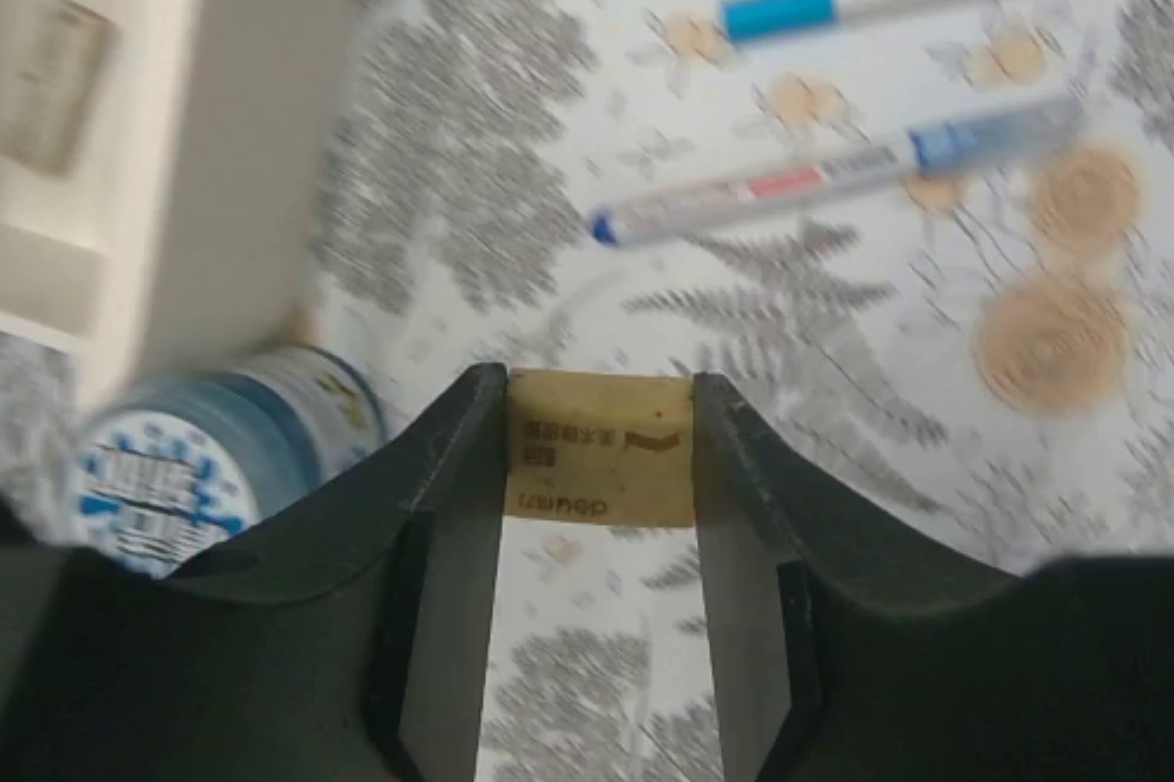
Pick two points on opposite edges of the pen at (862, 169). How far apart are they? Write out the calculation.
Physical size: about 13.5 cm
Endpoints: (597, 238), (1081, 112)
Size in the image = sqrt((1081 - 597)^2 + (238 - 112)^2) = 500 px
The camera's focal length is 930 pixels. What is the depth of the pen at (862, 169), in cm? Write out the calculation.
Distance = focal length * physical size / size in the image = 930 * 13.5 / 500 = 25.1 cm
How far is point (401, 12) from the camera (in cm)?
28.3
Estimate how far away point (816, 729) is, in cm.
6.3
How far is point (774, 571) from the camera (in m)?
0.075
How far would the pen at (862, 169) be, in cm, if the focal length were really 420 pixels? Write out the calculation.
Distance = focal length * physical size / size in the image = 420 * 13.5 / 500 = 11.3 cm
